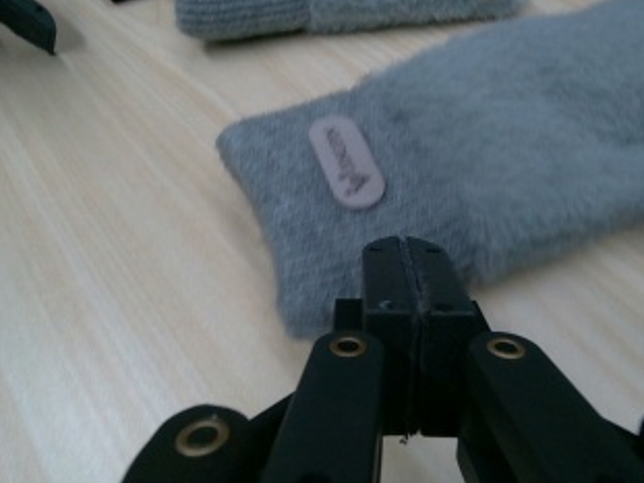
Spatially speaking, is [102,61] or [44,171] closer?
[44,171]

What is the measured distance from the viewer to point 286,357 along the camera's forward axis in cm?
14.7

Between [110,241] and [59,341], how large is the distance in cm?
4.0

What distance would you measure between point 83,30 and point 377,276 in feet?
0.839

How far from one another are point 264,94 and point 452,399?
174 millimetres

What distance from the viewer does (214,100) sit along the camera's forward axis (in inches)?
8.42

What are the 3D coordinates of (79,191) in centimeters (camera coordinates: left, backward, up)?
(10.0, -19.4, 2.1)

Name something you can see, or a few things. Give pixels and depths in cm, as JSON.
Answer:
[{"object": "fluffy grey mitten", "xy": [539, 148], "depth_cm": 14.1}]

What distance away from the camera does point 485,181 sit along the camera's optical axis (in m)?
0.137

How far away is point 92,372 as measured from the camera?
0.499 ft

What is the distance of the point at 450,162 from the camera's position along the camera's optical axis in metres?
0.140

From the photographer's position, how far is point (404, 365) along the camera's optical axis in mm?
77

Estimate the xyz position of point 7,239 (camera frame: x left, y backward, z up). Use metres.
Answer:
(0.124, -0.186, 0.001)

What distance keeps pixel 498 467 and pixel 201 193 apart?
0.152 metres

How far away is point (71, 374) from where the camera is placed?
153mm

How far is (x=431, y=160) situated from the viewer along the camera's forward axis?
0.141 metres

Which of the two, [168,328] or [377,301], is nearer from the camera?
[377,301]

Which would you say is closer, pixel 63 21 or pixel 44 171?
pixel 44 171
